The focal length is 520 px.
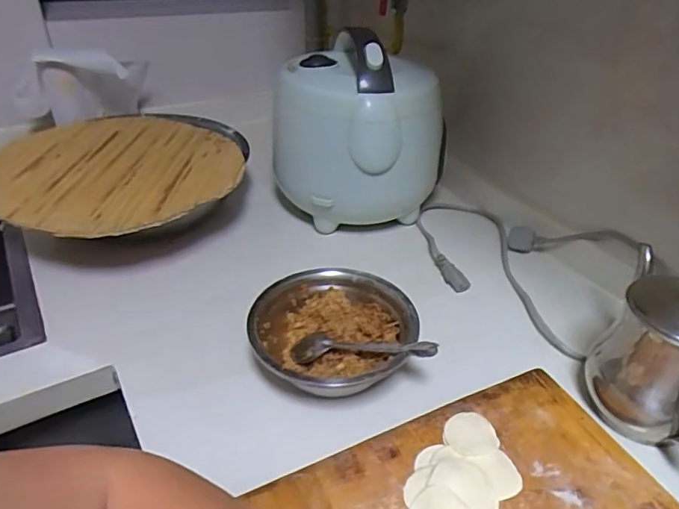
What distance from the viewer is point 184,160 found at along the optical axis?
0.76 metres

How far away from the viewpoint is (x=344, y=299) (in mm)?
583

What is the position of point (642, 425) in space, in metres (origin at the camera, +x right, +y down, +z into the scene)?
(0.293, 0.166, 0.485)

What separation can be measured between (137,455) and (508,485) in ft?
0.96

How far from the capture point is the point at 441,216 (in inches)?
34.14

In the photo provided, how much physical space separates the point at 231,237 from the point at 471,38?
602mm

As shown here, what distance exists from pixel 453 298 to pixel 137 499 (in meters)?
0.47

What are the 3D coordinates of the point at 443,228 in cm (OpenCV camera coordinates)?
(17.0, -4.3, 83.8)

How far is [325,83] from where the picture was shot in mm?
691

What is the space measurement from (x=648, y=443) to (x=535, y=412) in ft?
0.38

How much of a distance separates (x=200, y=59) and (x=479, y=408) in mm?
869

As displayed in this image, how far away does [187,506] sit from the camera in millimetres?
326

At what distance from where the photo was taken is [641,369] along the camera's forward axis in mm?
471

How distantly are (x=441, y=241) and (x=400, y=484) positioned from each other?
43.7cm

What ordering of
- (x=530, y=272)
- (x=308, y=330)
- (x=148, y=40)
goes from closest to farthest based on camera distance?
1. (x=308, y=330)
2. (x=530, y=272)
3. (x=148, y=40)

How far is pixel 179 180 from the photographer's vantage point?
2.302ft

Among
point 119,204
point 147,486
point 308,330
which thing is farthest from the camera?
point 119,204

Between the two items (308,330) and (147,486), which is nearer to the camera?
(147,486)

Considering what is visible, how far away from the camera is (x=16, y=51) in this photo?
0.81m

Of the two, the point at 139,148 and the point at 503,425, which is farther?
the point at 139,148

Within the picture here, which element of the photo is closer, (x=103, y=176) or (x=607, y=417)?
(x=607, y=417)

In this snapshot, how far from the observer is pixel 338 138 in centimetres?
68.4

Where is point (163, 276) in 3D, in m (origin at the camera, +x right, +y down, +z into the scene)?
(-0.237, 0.030, 0.719)
